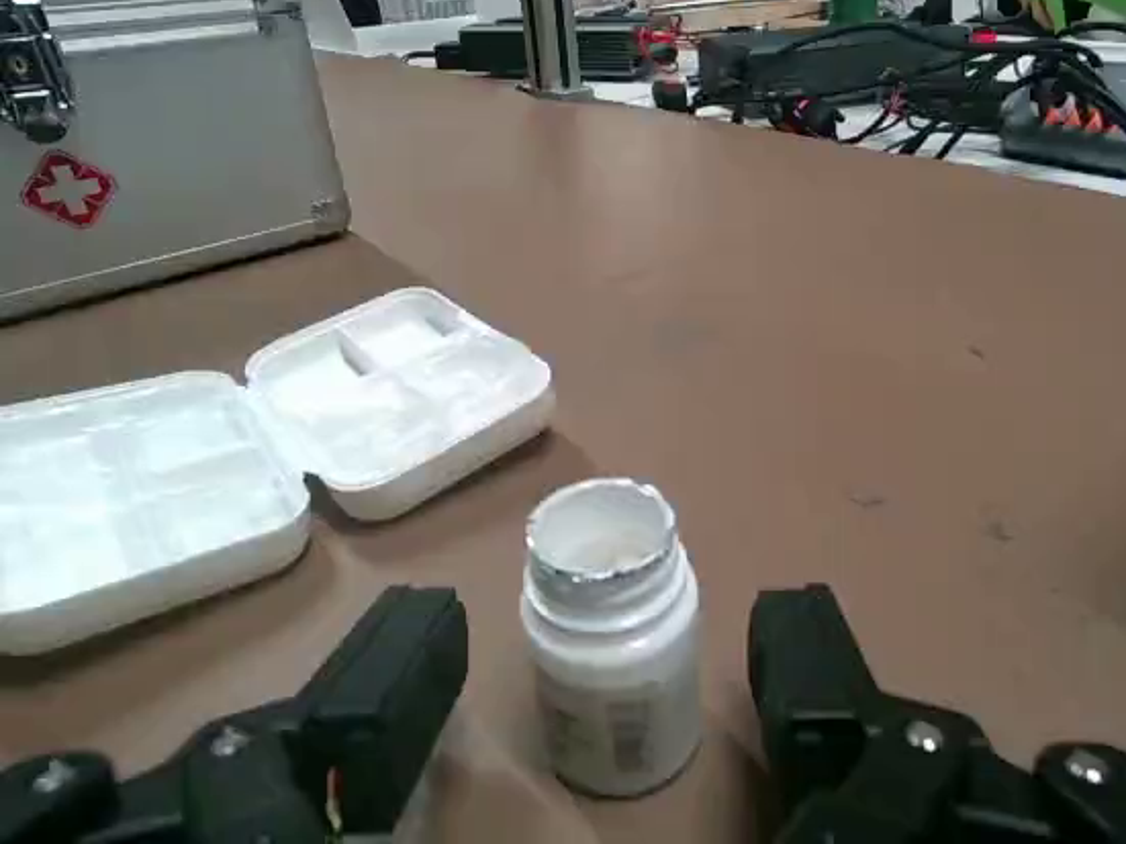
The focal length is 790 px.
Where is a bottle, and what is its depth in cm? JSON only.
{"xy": [601, 630], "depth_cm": 13.1}
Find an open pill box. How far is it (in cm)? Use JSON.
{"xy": [248, 448], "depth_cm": 23.9}
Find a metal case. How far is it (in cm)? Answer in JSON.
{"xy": [152, 99], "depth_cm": 36.3}
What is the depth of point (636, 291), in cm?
36.3
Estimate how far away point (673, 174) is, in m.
0.53
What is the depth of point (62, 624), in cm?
17.5
